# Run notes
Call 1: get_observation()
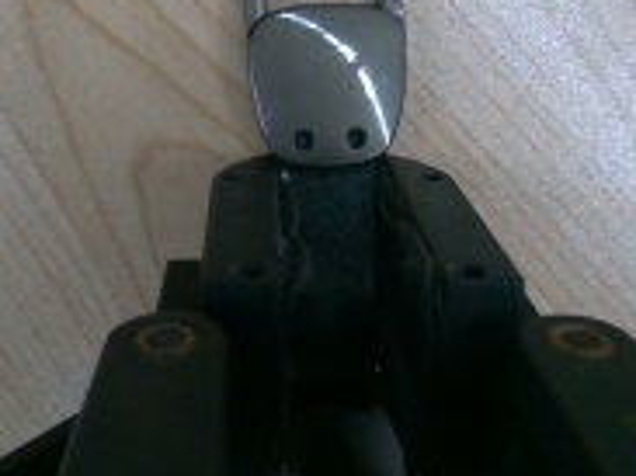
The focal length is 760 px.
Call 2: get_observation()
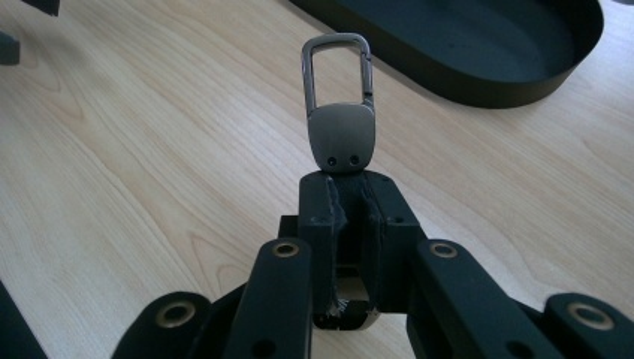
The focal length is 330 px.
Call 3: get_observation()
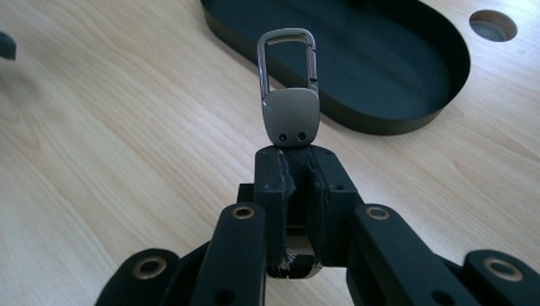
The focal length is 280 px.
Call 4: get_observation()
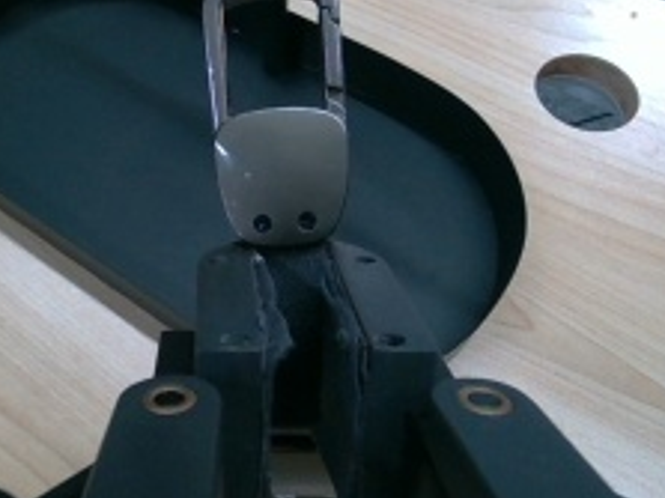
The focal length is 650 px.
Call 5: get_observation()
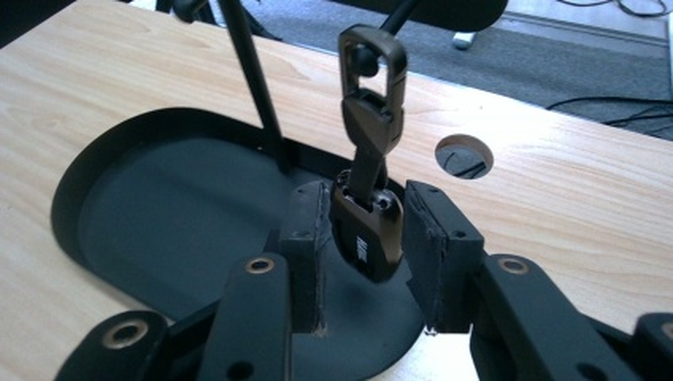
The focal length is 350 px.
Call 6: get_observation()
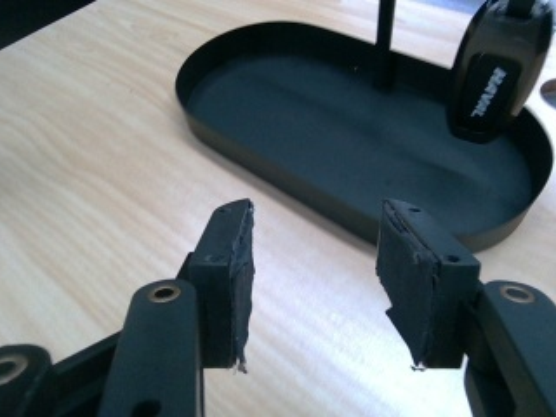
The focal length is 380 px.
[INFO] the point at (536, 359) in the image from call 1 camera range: 7.0 cm
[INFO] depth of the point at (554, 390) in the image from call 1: 6.6 cm
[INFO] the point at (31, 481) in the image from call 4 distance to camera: 23.0 cm
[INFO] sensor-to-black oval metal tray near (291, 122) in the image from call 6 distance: 31.7 cm
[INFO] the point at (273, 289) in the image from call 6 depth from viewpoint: 23.1 cm
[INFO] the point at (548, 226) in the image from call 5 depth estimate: 26.2 cm
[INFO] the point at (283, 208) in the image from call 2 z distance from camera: 21.6 cm
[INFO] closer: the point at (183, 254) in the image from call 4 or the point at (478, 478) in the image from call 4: the point at (478, 478) in the image from call 4
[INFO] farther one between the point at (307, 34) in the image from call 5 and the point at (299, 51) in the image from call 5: the point at (307, 34) in the image from call 5
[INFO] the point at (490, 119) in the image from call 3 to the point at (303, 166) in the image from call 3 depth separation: 16.2 cm
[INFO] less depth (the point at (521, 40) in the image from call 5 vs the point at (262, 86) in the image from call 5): the point at (262, 86) in the image from call 5
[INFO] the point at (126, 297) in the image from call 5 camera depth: 24.6 cm
